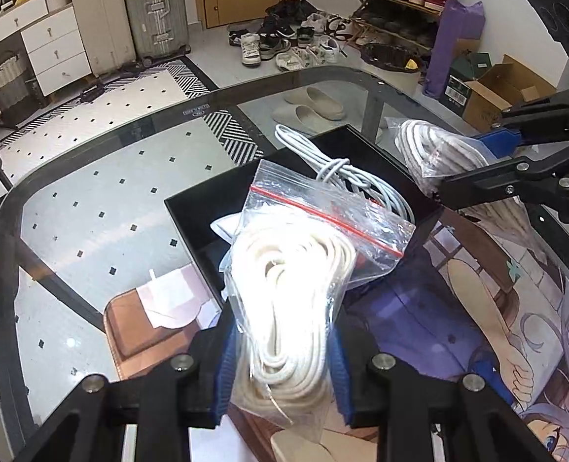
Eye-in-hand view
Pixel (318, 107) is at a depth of 1134mm.
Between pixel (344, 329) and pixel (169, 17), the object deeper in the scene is pixel (169, 17).
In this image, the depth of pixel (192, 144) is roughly 1040mm.
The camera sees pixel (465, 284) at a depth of 245mm.
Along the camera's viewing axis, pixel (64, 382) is 537mm out.
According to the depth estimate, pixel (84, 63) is 1294mm from the camera.
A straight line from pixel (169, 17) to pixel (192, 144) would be 1036mm long.
